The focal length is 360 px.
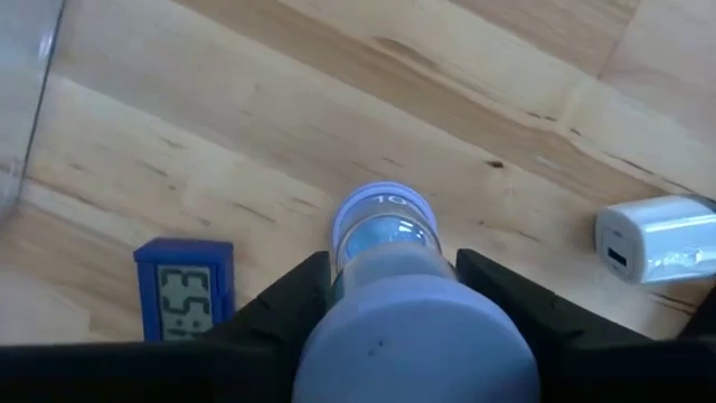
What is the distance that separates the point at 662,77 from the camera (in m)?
0.143

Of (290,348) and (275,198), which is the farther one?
(275,198)

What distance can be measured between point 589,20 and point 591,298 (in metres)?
0.119

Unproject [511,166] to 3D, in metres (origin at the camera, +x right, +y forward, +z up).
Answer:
(0.061, 0.151, 0.015)

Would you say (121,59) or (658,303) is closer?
(121,59)

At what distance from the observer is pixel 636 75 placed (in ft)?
0.469

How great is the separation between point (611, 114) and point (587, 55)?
0.026m

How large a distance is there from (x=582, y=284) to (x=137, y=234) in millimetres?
199

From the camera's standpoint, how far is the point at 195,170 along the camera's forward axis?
0.149m

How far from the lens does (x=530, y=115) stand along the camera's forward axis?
0.146 metres

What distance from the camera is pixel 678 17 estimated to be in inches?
5.44

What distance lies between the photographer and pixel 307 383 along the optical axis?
0.059 metres

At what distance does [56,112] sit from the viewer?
0.143 m

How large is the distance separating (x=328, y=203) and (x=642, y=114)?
0.134 m

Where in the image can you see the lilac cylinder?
(382, 228)

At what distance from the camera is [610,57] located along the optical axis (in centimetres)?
14.1

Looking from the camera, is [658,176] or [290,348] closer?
[290,348]

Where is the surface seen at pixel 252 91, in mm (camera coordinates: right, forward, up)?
(-45, 142, 44)
